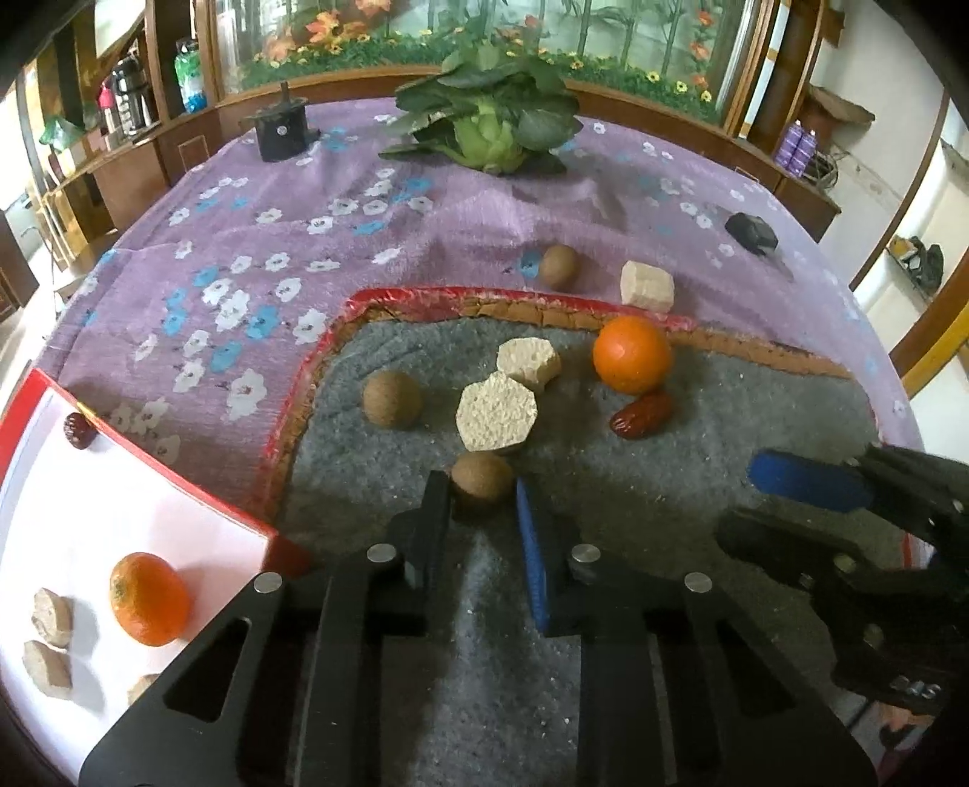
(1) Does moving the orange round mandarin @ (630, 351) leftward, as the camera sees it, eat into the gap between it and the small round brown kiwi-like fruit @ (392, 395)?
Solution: Yes
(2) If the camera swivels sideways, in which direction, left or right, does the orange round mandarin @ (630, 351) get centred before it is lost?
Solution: Right
